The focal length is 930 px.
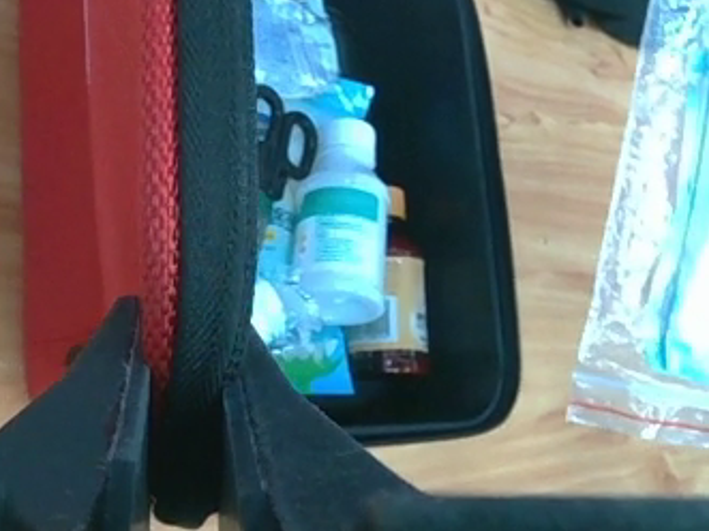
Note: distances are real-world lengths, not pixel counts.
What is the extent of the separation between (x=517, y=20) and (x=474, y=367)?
11.96 inches

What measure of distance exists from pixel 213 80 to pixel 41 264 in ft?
0.94

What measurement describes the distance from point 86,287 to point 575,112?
1.534ft

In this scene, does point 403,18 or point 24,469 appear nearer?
point 24,469

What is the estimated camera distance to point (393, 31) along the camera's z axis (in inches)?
20.50

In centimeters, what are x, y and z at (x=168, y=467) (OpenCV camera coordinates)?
(-2.4, 2.6, 11.8)

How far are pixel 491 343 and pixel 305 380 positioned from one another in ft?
0.33

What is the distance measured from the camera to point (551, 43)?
706 mm

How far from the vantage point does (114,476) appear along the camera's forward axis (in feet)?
0.28

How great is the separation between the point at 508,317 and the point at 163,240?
1.277 ft

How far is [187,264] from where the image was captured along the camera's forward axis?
11.3cm

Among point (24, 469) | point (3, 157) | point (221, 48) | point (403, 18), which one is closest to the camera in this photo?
point (24, 469)

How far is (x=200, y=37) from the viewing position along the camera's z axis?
11.5cm

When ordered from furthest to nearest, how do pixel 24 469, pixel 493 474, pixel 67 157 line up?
pixel 493 474, pixel 67 157, pixel 24 469

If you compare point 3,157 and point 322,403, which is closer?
point 3,157

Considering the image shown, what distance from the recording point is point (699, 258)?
0.26m

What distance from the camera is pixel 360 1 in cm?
51.1

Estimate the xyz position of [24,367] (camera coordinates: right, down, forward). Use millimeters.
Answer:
(-142, 44, 381)

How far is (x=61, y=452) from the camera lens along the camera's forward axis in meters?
0.09

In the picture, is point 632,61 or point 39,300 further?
point 632,61

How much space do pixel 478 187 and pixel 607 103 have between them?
0.947 ft

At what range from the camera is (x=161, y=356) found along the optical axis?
11.5cm

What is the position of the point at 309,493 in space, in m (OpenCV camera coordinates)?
(-0.004, 0.019, 0.080)
